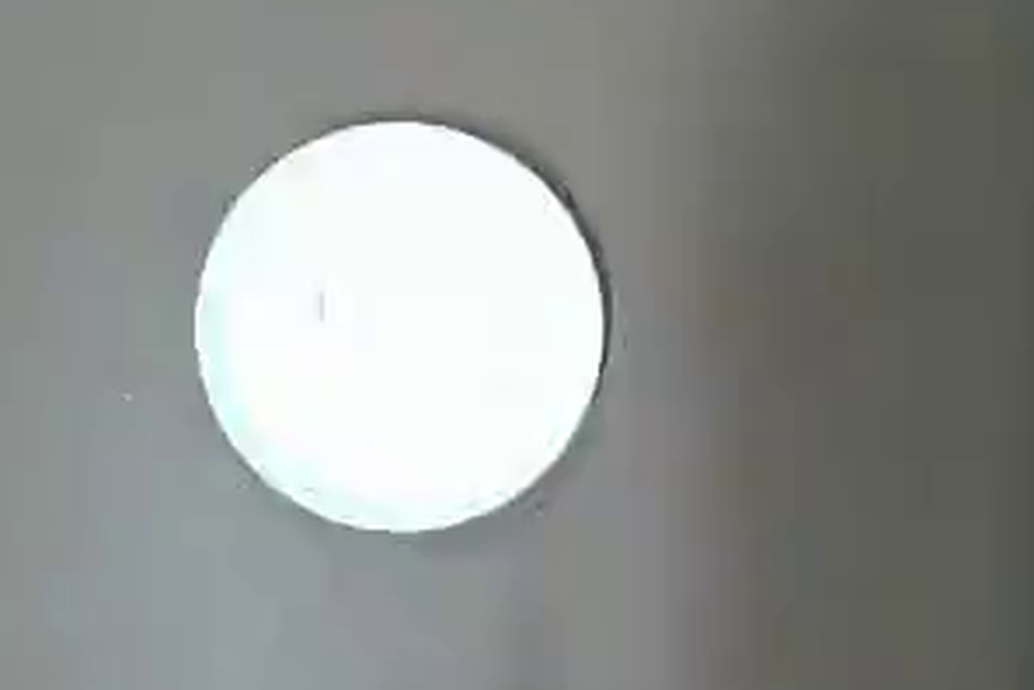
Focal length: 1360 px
Q: Do you know how wide the white disc is?
(A) 39.7 cm
(B) 18.4 cm
(C) 27.1 cm
A: (B) 18.4 cm
